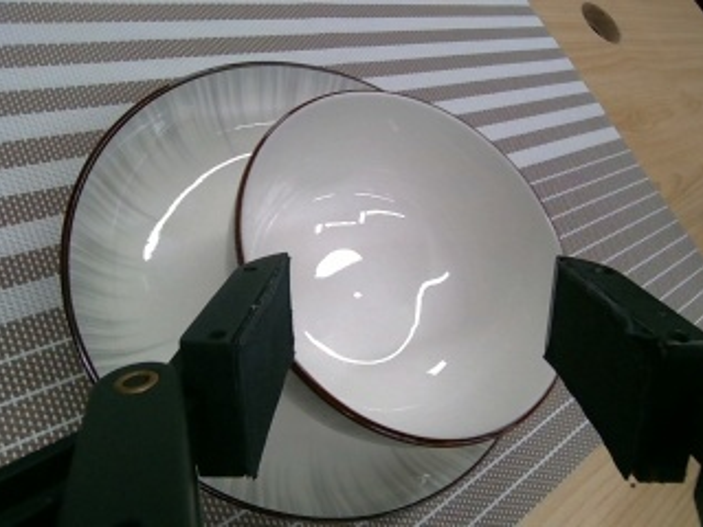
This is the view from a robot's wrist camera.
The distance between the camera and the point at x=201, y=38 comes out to 23.8 centimetres.
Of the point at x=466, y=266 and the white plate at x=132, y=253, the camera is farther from the point at x=466, y=266.
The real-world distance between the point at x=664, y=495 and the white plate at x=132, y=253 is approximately 27.2 centimetres.
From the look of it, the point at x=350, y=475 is 16.0 centimetres from the camera.
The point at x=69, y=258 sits 14.4 centimetres from the camera.
